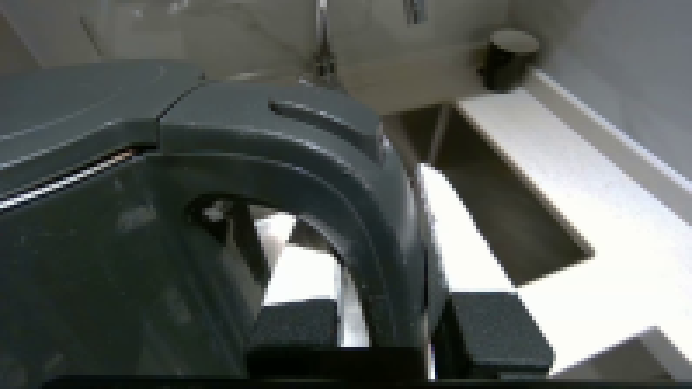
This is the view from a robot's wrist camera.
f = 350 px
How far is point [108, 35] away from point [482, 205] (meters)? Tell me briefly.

Taking depth into account, point [108, 35] and point [482, 205] are 0.683m apart.

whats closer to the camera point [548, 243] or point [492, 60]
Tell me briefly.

Comparing how far point [548, 243] and point [492, 60] are from the camera, the nearer is point [548, 243].

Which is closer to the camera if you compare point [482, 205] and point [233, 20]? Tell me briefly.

Point [482, 205] and point [233, 20] differ in depth, and the closer of them is point [233, 20].

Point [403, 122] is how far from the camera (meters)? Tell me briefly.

The depth of point [403, 122] is 0.703m.

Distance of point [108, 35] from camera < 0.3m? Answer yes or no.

No.

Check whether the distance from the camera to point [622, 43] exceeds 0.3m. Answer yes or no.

Yes.

